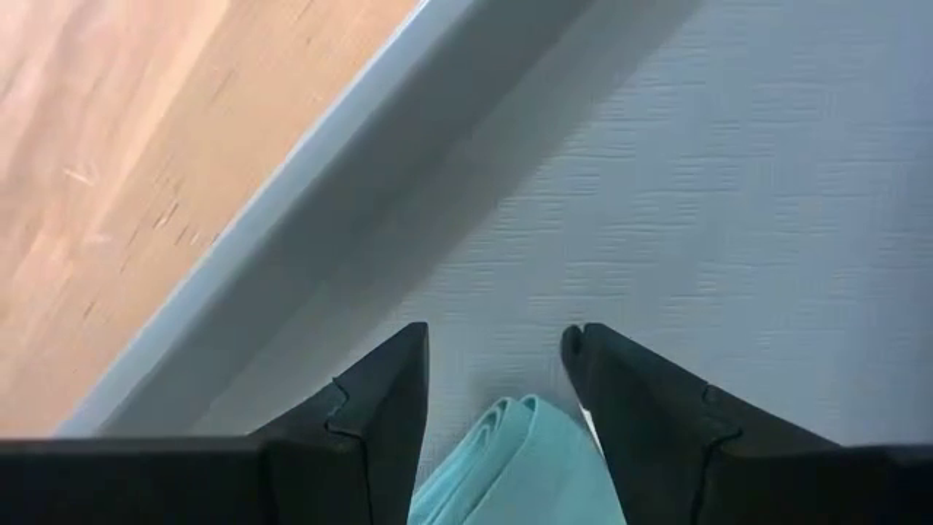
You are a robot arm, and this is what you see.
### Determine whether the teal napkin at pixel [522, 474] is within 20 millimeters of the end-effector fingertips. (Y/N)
N.

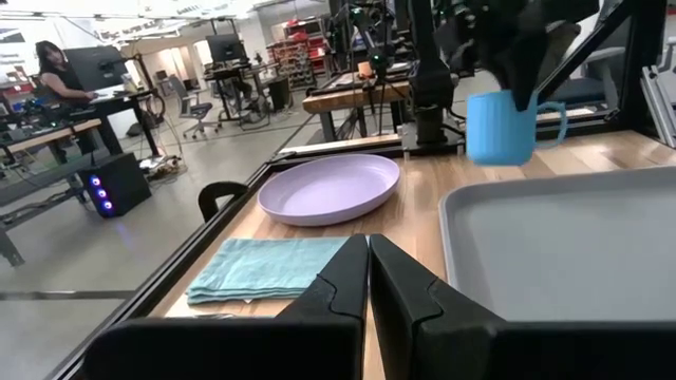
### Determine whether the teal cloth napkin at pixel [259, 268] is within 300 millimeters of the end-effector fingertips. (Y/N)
N.

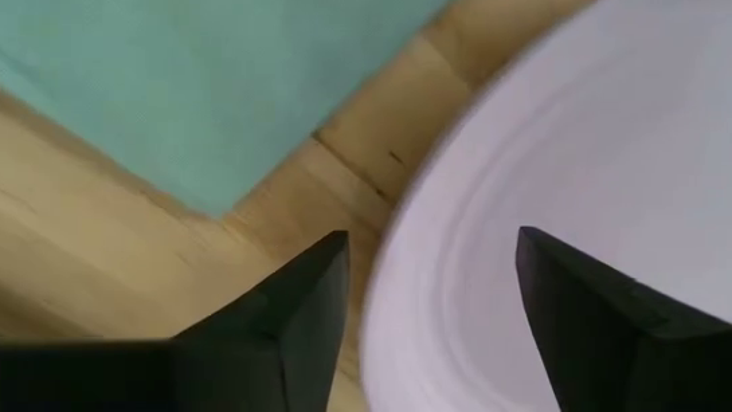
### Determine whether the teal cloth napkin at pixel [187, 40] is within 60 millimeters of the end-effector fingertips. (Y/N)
N.

